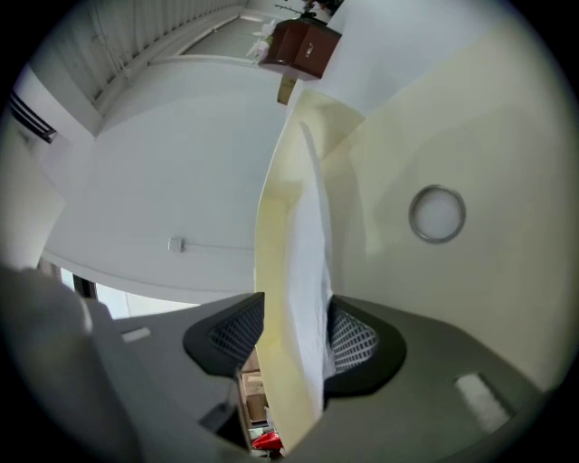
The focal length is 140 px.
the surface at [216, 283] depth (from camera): 757 millimeters
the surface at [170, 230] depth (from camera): 674 millimeters
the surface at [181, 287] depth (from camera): 669 millimeters
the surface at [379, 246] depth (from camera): 83 millimeters
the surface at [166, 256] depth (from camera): 651 millimeters
